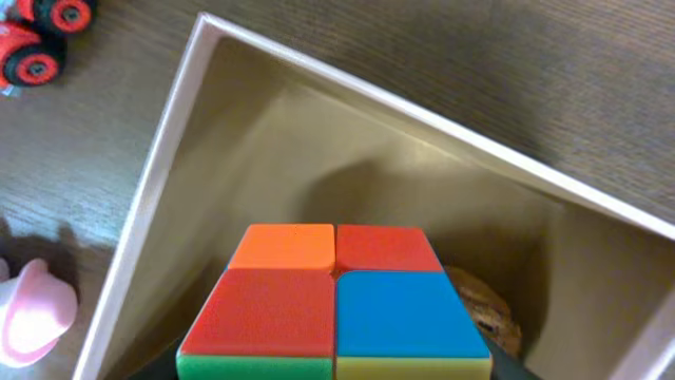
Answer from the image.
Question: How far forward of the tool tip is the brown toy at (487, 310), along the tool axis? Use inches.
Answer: 2.0 in.

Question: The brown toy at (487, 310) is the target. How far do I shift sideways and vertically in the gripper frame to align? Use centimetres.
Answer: Right 7.1 cm and down 4.7 cm.

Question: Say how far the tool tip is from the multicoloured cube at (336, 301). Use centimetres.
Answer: 2.9 cm.

